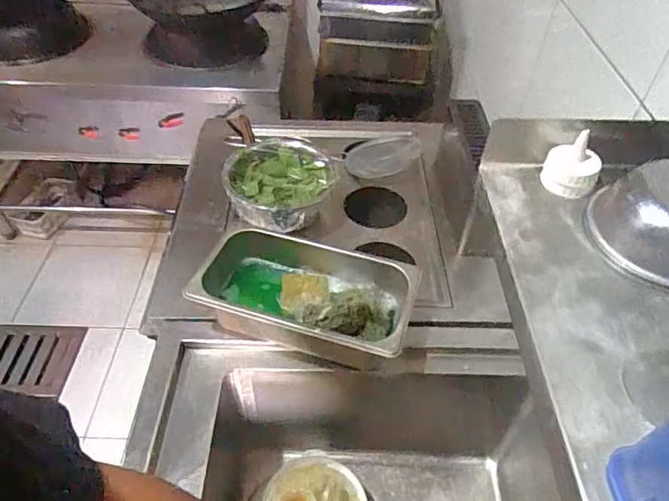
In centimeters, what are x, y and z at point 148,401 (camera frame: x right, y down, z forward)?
(-25.9, 21.0, 71.7)

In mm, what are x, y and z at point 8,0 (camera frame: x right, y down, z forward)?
(-952, -732, 1505)

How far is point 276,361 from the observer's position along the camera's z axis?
796 millimetres

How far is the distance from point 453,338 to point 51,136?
129.8 cm

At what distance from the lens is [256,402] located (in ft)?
2.837

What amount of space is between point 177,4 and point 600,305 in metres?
1.475

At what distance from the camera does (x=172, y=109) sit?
1.457m

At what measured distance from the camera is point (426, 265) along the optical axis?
37.14 inches

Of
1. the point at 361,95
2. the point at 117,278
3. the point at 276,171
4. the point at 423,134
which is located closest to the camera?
the point at 276,171

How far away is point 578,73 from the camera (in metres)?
1.662

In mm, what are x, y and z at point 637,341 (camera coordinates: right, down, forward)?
(201, 61, 342)

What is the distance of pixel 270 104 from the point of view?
1.482m

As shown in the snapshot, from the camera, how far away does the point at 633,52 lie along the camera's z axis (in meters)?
1.315

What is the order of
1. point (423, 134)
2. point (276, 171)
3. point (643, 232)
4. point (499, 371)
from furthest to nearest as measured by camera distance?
point (423, 134)
point (276, 171)
point (499, 371)
point (643, 232)

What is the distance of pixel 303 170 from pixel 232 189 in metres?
0.141

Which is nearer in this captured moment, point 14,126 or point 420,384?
point 420,384

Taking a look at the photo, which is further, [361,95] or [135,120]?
[361,95]

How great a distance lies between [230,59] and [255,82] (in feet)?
0.732

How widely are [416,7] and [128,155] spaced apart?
3.121 ft

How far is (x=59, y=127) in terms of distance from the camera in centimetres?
146.7

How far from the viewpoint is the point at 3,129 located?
4.692ft

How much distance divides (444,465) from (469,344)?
0.308 meters

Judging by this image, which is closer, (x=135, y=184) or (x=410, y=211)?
(x=410, y=211)
